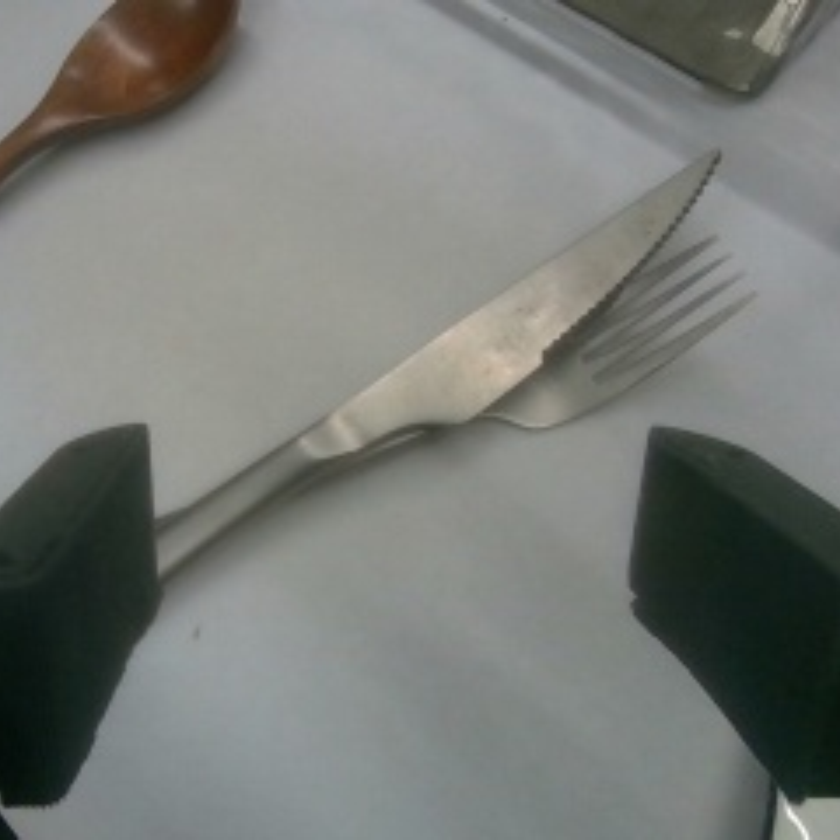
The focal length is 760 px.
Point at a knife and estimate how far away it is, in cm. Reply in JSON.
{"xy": [453, 379], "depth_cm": 18.0}
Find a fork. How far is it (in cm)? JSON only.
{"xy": [666, 306], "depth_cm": 19.7}
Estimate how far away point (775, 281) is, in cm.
19.6
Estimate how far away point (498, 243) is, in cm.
20.8
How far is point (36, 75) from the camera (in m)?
0.243
